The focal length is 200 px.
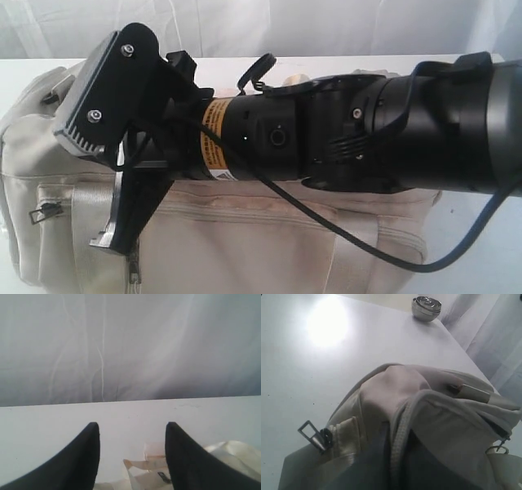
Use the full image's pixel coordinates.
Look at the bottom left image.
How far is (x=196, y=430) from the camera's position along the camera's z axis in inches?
21.36

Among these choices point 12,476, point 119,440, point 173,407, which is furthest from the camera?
point 173,407

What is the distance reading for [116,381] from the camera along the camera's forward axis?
2.068 ft

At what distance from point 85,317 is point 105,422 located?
10.79 inches

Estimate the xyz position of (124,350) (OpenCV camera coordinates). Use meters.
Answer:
(-0.015, -0.091, 0.564)

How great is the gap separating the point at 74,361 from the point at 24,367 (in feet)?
0.436

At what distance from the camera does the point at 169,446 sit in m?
0.125

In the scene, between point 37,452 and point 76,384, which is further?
point 76,384

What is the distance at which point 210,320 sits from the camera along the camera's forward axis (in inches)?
21.51

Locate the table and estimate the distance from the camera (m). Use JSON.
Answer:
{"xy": [49, 424], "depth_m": 0.519}

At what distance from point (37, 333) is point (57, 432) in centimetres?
24.9

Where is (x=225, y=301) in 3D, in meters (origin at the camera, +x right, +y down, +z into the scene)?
(0.244, -0.208, 0.517)

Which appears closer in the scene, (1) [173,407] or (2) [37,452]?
(2) [37,452]

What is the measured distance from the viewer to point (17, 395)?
596mm

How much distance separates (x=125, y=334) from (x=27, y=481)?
1.630 ft

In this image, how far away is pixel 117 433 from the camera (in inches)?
20.34

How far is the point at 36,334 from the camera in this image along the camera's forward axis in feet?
1.627

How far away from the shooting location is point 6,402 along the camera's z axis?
60.6 cm
